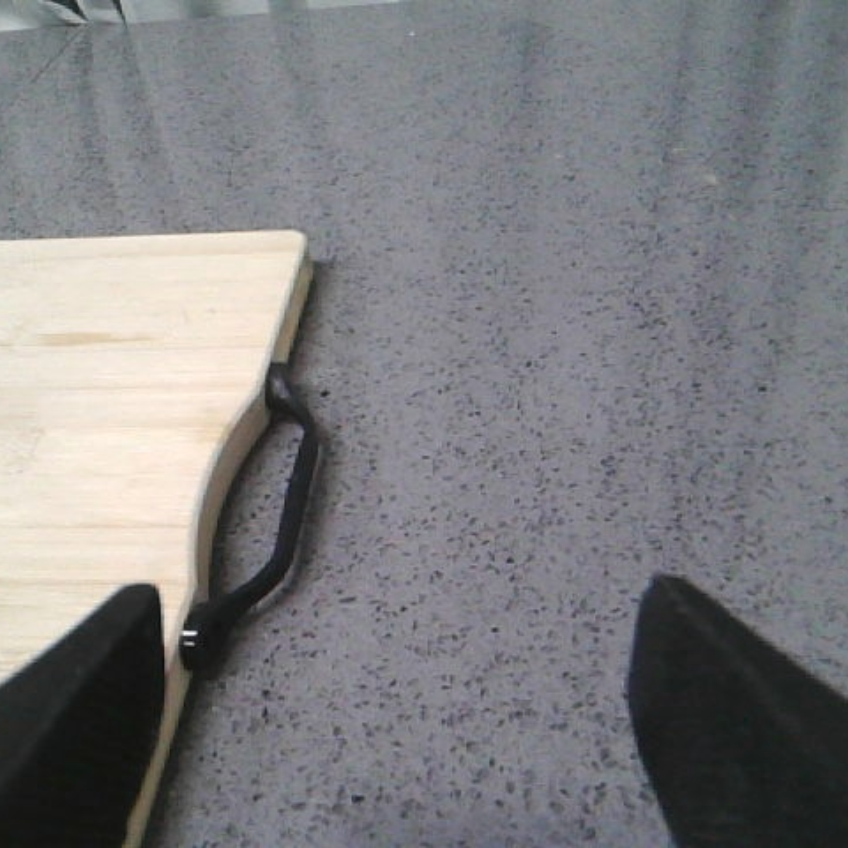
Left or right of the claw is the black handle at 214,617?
left

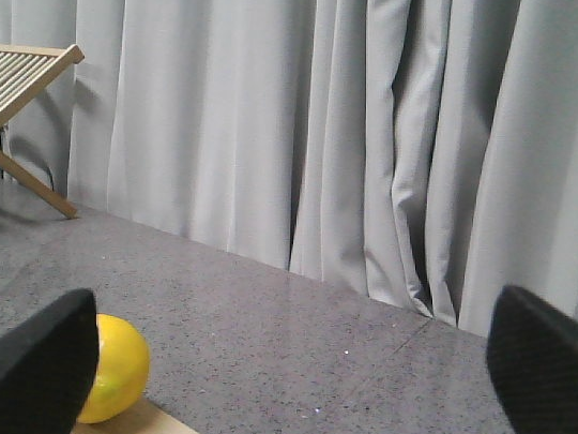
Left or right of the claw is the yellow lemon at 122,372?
left

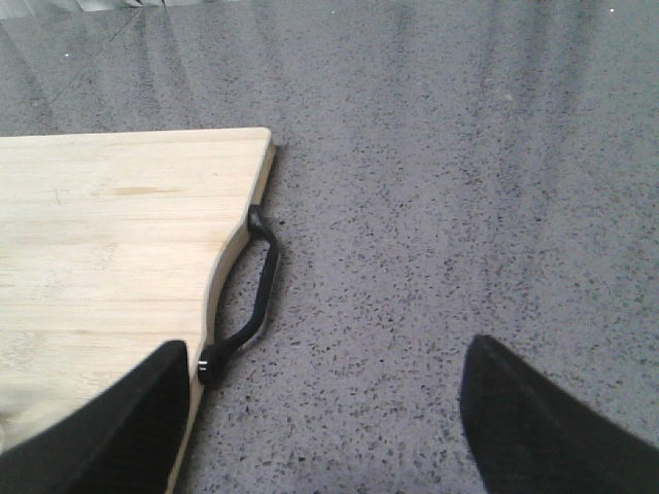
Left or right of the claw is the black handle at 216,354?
left

